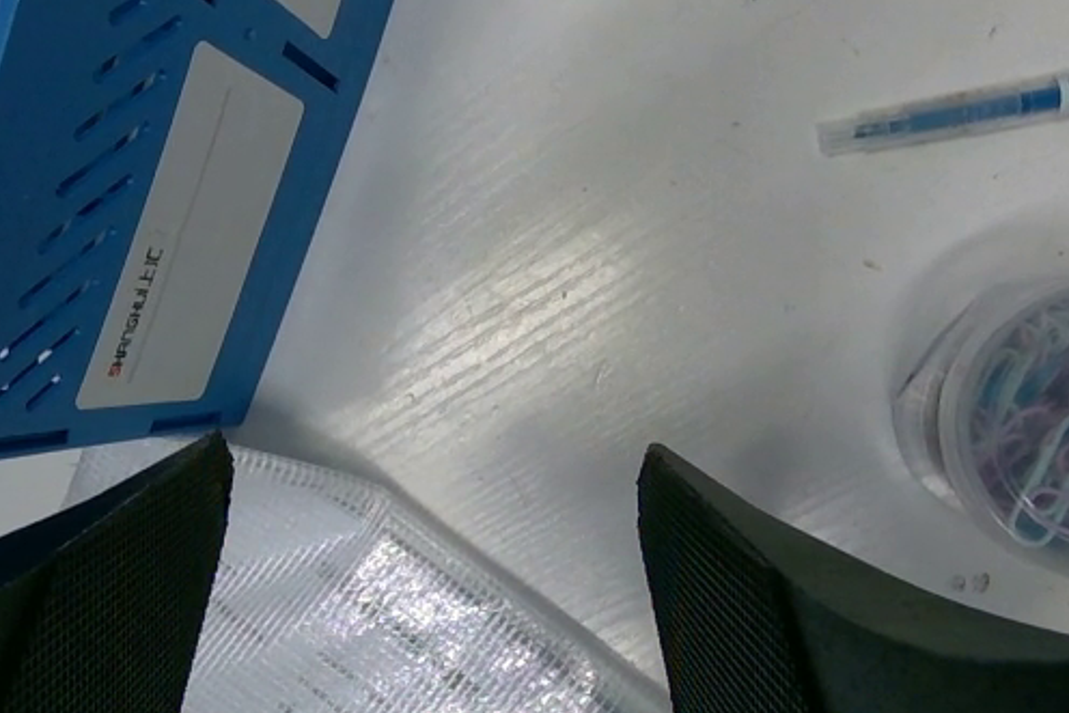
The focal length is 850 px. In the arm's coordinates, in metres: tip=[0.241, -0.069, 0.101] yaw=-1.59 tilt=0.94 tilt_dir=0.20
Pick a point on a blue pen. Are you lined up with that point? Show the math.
Blue pen: pixel (998, 106)
Spot straight below the gripper: (541, 426)
Offset right in the picture ≈ 0.114 m
Offset up in the picture ≈ 0.081 m
Picture right, in the arm's axes = (cos(yaw), sin(yaw)) = (cos(-1.59), sin(-1.59)) = (-0.019, -1.000)
Picture up, in the arm's axes = (-sin(yaw), cos(yaw)) = (1.000, -0.019)
Move = offset right · picture right + offset up · picture up = 0.114 · (-0.019, -1.000) + 0.081 · (1.000, -0.019) = (0.079, -0.116) m
New position = tip + move = (0.241, -0.069) + (0.079, -0.116) = (0.320, -0.185) m
Distance to move = √(0.079² + (-0.116)²) = 0.140 m
Lined up (within 0.02 m)? 0.140 ≥ 0.02, so no
